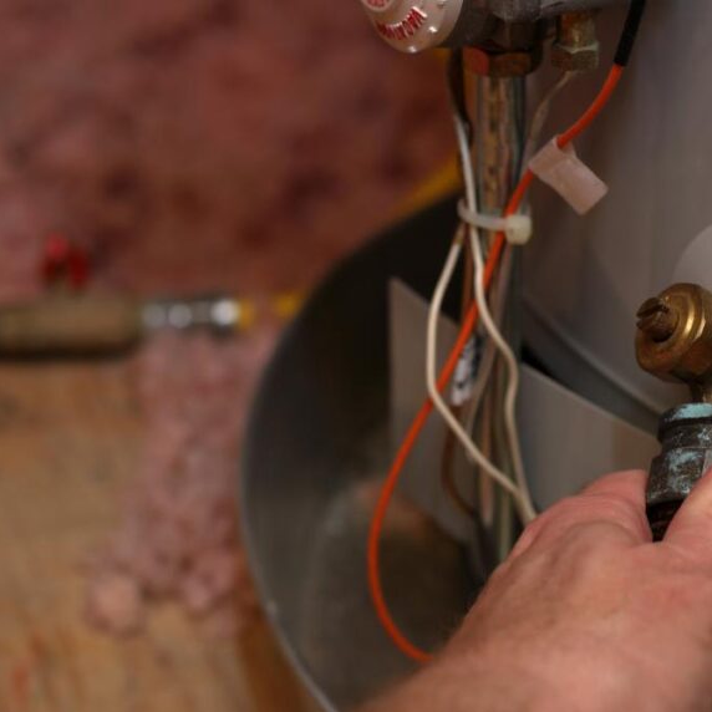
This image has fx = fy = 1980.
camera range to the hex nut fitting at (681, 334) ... 60 cm
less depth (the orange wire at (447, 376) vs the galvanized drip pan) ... the orange wire
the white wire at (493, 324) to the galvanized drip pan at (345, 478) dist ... 24 cm
